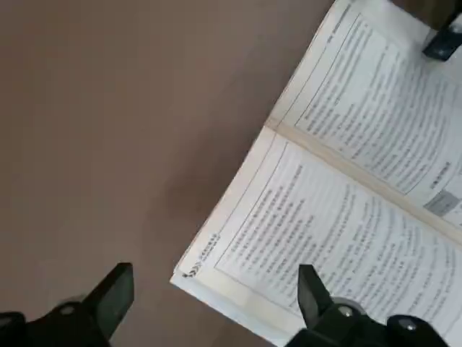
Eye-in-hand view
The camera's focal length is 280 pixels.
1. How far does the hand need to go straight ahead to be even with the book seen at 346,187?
approx. 8.7 centimeters
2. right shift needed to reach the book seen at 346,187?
yes
